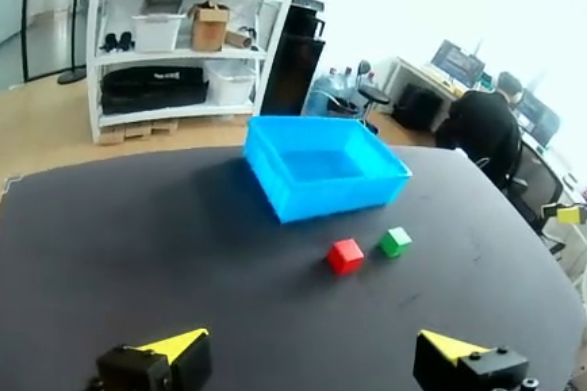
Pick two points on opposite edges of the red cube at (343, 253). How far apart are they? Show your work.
Real span ~ 4.3 cm
Endpoints: (336, 242), (354, 271)
Apparent span = sqrt((354 - 336)**2 + (271 - 242)**2) = 34 px
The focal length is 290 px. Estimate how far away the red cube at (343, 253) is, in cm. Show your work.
Distance = focal length * real span / apparent span = 290 * 4.3 / 34 = 36.7 cm
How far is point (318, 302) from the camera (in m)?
0.315
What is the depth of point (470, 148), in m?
1.618
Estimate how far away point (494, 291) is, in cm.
42.4
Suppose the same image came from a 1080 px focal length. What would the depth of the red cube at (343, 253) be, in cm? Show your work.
Distance = focal length * real span / apparent span = 1080 * 4.3 / 34 = 136.6 cm
